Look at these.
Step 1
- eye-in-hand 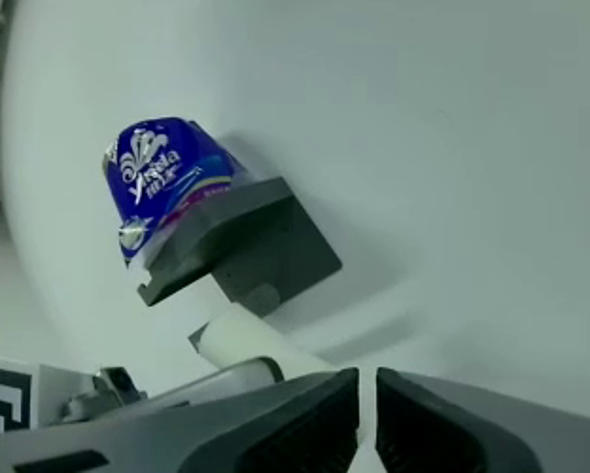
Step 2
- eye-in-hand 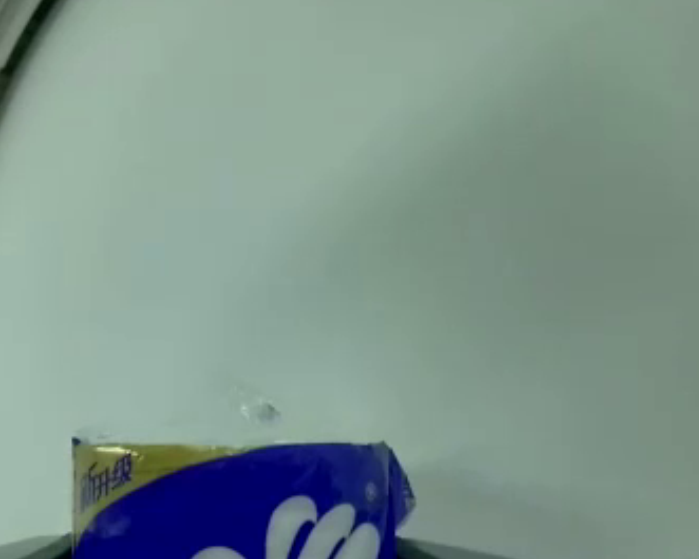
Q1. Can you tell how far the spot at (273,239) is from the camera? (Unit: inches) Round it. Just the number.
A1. 7

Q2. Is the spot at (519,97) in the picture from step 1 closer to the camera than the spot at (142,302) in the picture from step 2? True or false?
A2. True.

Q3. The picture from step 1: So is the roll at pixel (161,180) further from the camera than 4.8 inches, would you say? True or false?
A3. True.

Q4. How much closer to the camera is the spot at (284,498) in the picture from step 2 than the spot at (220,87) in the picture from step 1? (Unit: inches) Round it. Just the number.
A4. 8

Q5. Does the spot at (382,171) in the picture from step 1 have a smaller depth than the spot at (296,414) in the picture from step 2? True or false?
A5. False.

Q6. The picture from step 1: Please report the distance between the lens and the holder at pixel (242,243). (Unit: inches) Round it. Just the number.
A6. 12

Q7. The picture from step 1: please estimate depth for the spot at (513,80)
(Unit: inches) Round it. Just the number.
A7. 5

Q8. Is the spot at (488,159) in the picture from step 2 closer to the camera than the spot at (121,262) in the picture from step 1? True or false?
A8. True.

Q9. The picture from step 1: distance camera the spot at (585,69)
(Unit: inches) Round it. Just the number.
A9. 4

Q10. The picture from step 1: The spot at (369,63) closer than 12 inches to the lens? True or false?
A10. True.

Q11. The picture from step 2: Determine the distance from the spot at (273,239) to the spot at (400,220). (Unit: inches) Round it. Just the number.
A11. 3

